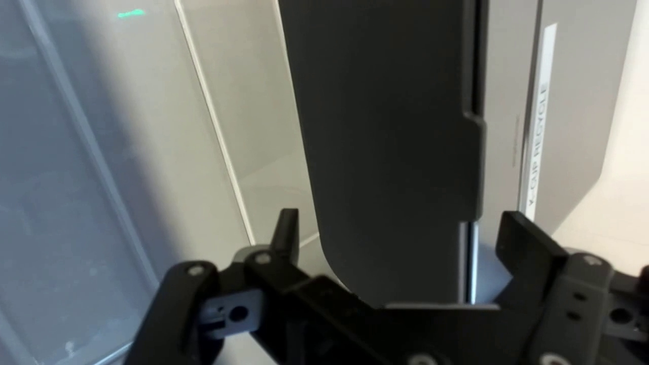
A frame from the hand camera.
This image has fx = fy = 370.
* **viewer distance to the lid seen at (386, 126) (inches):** 7.1
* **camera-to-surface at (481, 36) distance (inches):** 5.3
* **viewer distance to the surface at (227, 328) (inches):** 4.5
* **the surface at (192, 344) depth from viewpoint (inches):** 3.2
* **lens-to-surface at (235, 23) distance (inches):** 13.9
